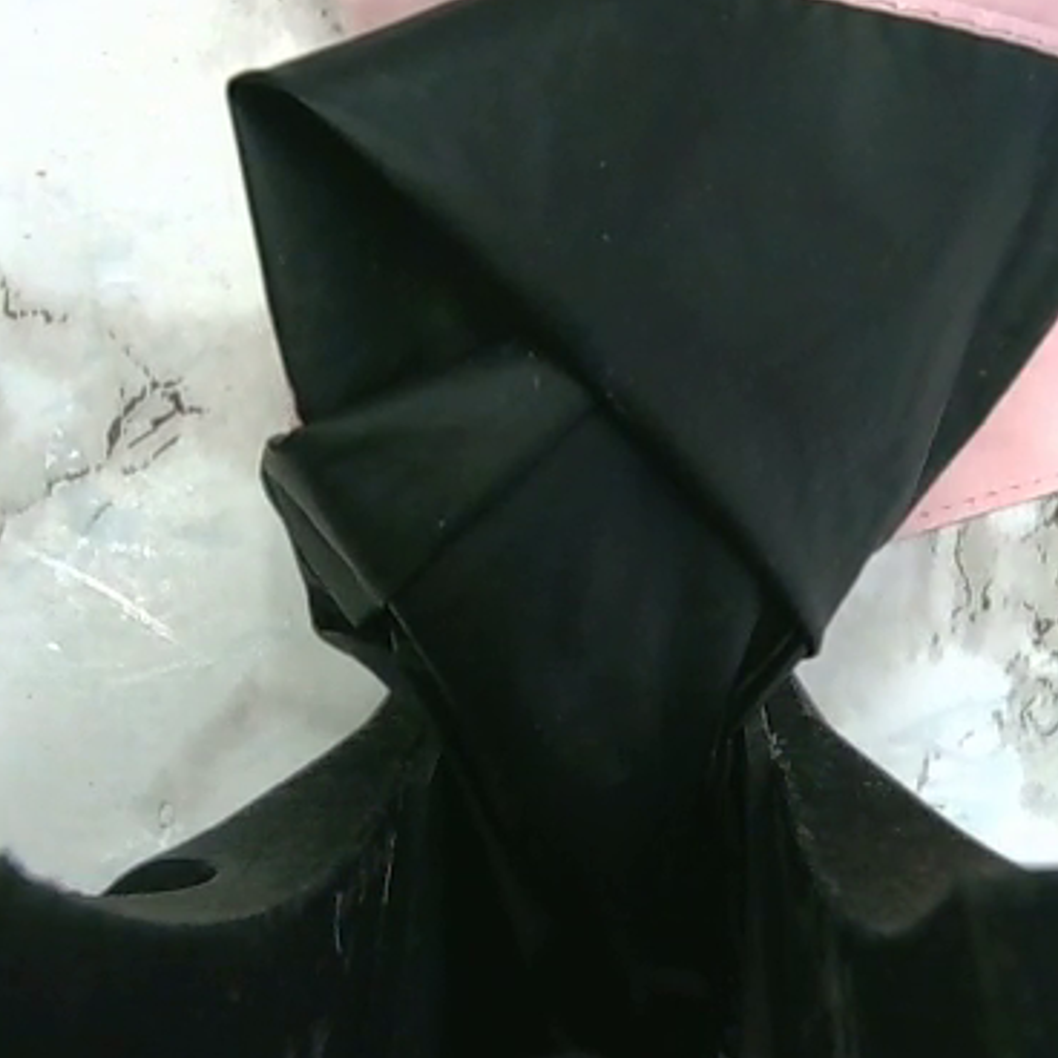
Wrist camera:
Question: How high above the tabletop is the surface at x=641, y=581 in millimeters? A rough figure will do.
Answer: 69 millimetres.

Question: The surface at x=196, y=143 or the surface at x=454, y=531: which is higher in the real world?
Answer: The surface at x=454, y=531.

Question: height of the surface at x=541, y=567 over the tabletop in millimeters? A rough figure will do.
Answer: 72 millimetres.

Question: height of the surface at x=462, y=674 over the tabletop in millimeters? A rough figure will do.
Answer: 72 millimetres.

